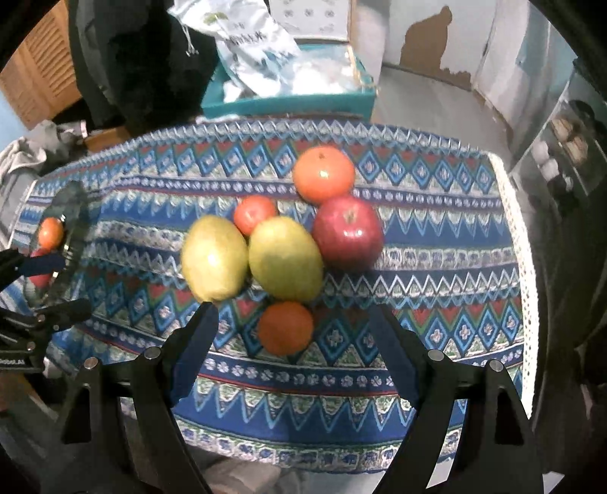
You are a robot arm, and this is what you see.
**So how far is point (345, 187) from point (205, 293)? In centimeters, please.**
The actual distance between point (345, 187) and point (205, 293) is close to 16.4 cm.

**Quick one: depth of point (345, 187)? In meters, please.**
The camera sees point (345, 187) at a depth of 0.222 m.

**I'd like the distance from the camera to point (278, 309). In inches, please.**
Point (278, 309) has a depth from the camera of 7.3 in.

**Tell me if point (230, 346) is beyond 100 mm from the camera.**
Yes

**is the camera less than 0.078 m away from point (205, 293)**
No

